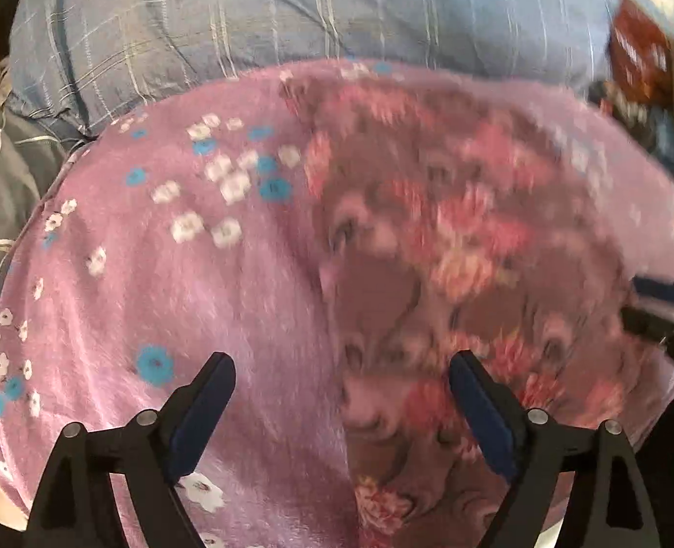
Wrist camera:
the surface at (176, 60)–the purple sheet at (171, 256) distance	10.7 in
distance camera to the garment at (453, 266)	5.1 in
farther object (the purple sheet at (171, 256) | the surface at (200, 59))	the surface at (200, 59)
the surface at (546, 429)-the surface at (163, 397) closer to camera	the surface at (546, 429)
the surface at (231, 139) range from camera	8.9 in
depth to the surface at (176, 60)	10.0 in
